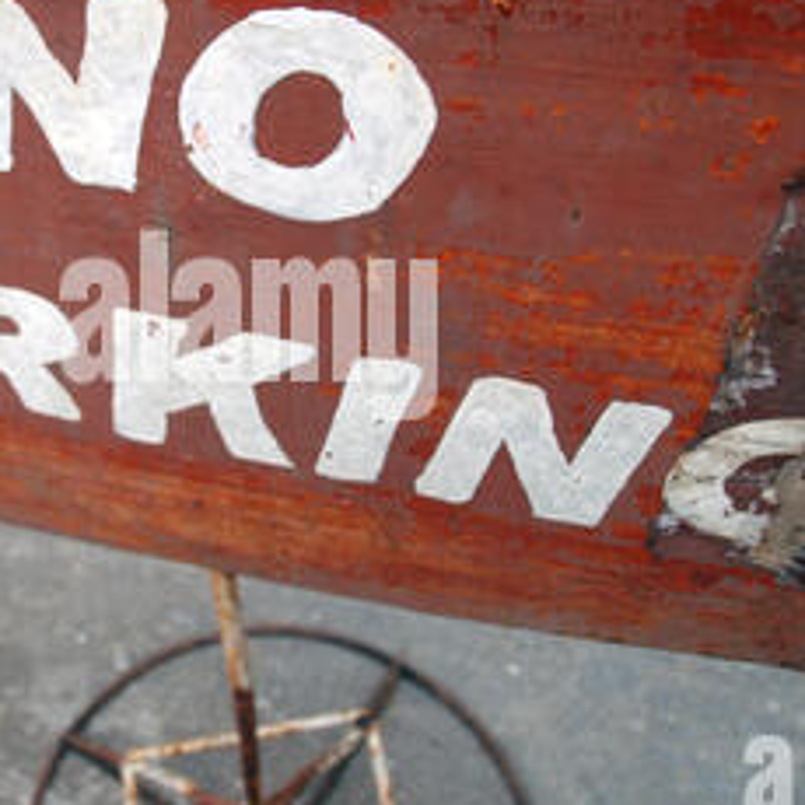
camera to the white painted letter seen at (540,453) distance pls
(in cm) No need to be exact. 48
